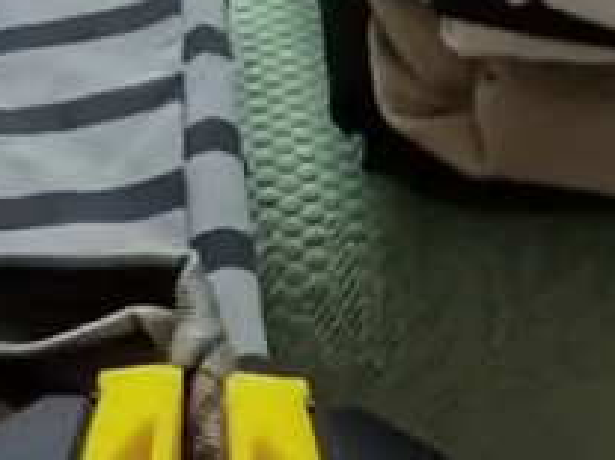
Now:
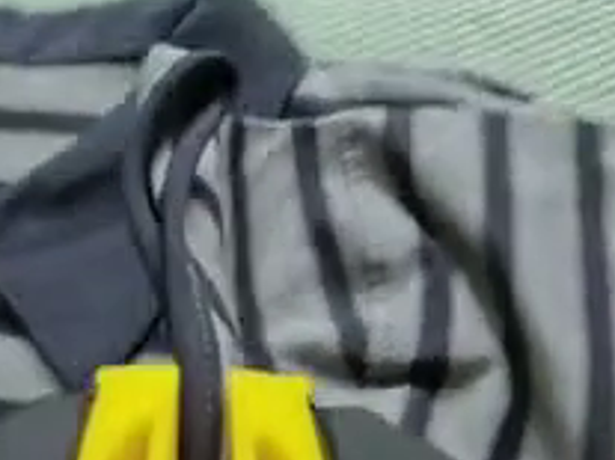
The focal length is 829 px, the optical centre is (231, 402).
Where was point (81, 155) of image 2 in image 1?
out of view
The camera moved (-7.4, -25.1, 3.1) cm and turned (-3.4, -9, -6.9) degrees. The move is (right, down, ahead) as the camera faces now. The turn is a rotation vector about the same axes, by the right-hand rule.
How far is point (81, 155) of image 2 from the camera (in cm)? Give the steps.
Same point in image 1: out of view, so can't triangulate
Estimated depth ~ 30.5 cm
